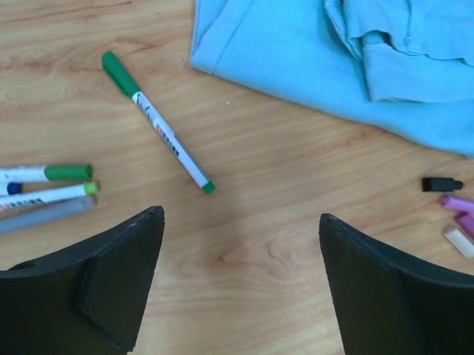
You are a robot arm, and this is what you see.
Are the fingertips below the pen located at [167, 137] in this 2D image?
yep
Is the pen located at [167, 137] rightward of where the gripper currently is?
nope
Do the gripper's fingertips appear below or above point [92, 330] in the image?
above
